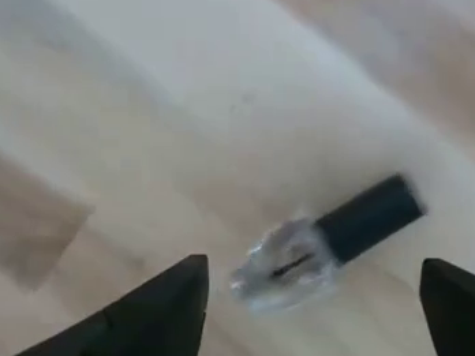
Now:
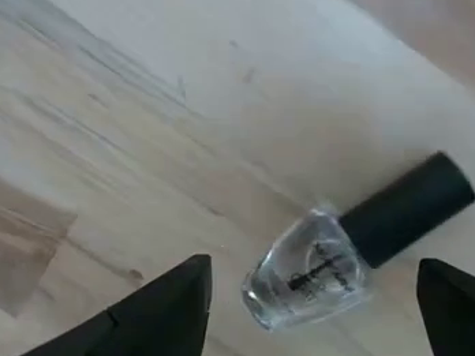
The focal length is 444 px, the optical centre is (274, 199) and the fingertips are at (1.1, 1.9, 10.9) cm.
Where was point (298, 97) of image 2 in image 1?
[285, 119]
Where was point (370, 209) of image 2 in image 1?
[339, 216]
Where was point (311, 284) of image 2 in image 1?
[287, 277]
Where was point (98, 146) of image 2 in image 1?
[115, 150]
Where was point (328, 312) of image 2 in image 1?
[300, 300]
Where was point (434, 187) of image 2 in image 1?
[391, 202]
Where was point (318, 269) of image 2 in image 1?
[294, 264]
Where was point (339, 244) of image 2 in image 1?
[312, 244]
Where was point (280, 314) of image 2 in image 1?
[259, 302]
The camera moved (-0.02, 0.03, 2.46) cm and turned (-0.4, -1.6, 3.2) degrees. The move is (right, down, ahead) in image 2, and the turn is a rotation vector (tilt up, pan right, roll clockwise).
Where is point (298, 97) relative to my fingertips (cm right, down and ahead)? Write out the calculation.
In image 1: (285, 119)
Lens distortion: small
With the camera's turn undone = (285, 119) rotated by (0.4, 1.6, -3.2) degrees = (293, 115)
Disparity in y = 115 − 97 = 18 px
Pixels from centre = 115 − 199 = -84 px
Depth = (focal length × move down − pixels from centre × move ahead) ÷ disparity = (444 × 0.03 − (-84) × 2.46) ÷ 18 = (13.32 − (-206.64)) ÷ 18 = 219.96 ÷ 18 = 12.2 cm
Right of the camera = (x − centre x) × depth ÷ focal length = (298 − 274) × 12.2 ÷ 444 = 0.7 cm
Down from the camera = (y − centre y) × depth ÷ focal length = (97 − 199) × 12.2 ÷ 444 = -2.8 cm
Offset = (right, down, depth) − fingertips = (0.7, -2.8, 12.2) − (1.1, 1.9, 10.9) = (-0.4, -4.7, 1.3) cm
If I closed now, would that point be between the fingertips? no
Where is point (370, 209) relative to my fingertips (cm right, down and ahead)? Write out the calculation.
In image 1: (339, 216)
Lens distortion: small
With the camera's turn undone = (339, 216) rotated by (0.4, 1.6, -3.2) degrees = (352, 209)
Disparity in x = 352 − 370 = -18 px
Pixels from centre = 352 − 274 = 78 px
Depth = (focal length × move right − pixels from centre × move ahead) ÷ disparity = (444 × (-0.02) − 78 × 2.46) ÷ (-18) = (-8.88 − 191.88) ÷ (-18) = -200.76 ÷ (-18) = 11.2 cm
Right of the camera = (x − centre x) × depth ÷ focal length = (370 − 274) × 11.2 ÷ 444 = 2.4 cm
Down from the camera = (y − centre y) × depth ÷ focal length = (209 − 199) × 11.2 ÷ 444 = 0.3 cm
Offset = (right, down, depth) − fingertips = (2.4, 0.3, 11.2) − (1.1, 1.9, 10.9) = (1.3, -1.6, 0.3) cm
If I closed now, would that point be between the fingertips? maybe
